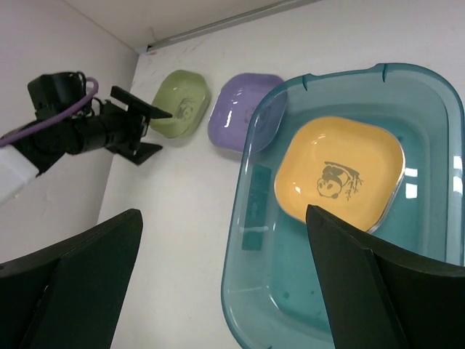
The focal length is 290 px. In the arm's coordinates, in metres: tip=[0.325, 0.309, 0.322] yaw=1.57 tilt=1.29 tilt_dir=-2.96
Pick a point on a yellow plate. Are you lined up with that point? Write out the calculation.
Yellow plate: pixel (343, 165)
Where the gripper would land if lowered straight down: (347, 257)
Error right in the picture ≈ 0.020 m
Error up in the picture ≈ 0.112 m
Picture right, in the arm's axes = (cos(yaw), sin(yaw)) = (cos(1.57), sin(1.57)) = (0.001, 1.000)
Picture up, in the arm's axes = (-sin(yaw), cos(yaw)) = (-1.000, 0.001)
Move = error right * picture right + error up * picture up = 0.020 * (0.001, 1.000) + 0.112 * (-1.000, 0.001) = (-0.112, 0.020) m
Target = tip + move = (0.325, 0.309) + (-0.112, 0.020) = (0.213, 0.329) m
Distance to move = sqrt((-0.112)^2 + 0.020^2) = 0.114 m
Lined up (within 0.02 m)? 0.114 >= 0.02, so no
